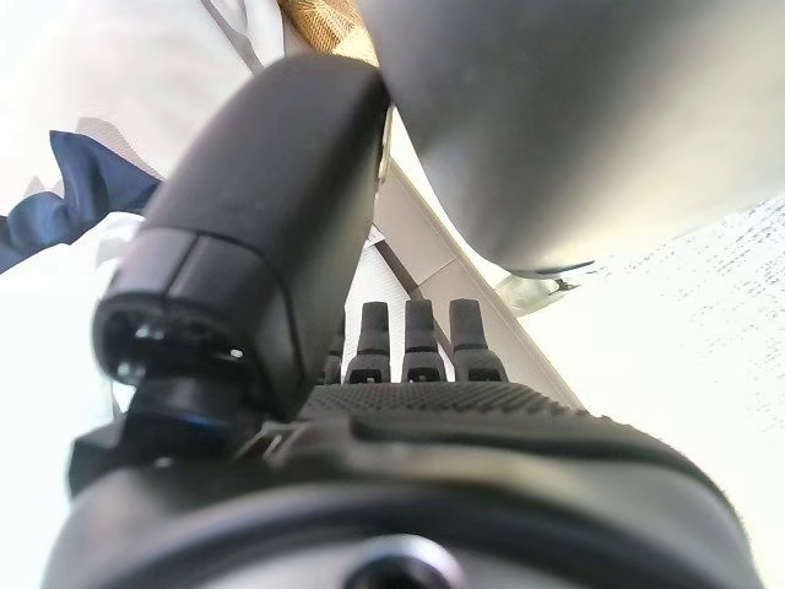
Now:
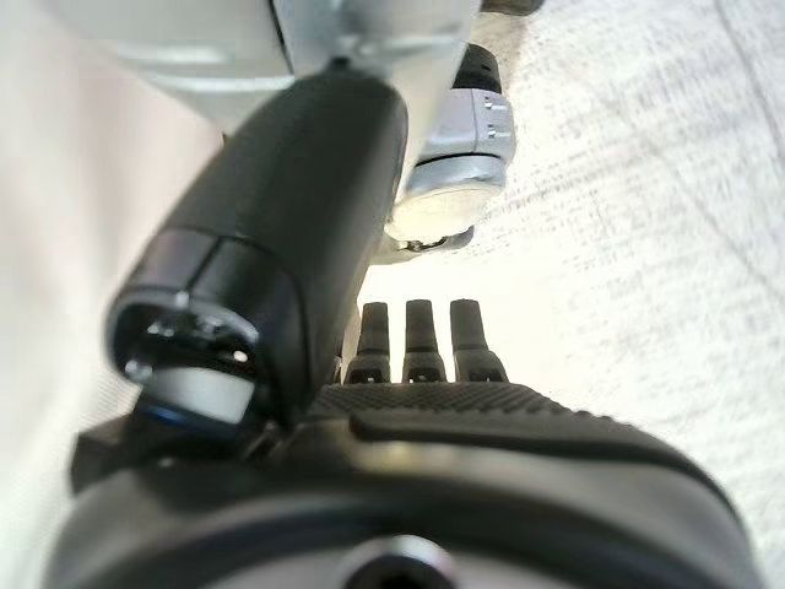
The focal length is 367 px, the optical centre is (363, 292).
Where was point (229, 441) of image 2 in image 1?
on the gripper
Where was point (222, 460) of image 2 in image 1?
on the gripper
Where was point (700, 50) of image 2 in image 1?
out of view
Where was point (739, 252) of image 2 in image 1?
out of view
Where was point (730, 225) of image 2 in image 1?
out of view
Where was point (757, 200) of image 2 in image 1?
out of view
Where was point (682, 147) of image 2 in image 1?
out of view
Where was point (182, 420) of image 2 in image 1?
on the gripper
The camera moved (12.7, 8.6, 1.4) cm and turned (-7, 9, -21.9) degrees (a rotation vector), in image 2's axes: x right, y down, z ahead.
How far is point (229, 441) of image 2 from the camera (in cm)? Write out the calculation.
Match in image 1: it moves with the camera, so can't triangulate
Estimated depth ≈ 5.1 cm
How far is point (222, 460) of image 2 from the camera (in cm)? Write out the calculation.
Match in image 1: it moves with the camera, so can't triangulate
Estimated depth ≈ 5.0 cm
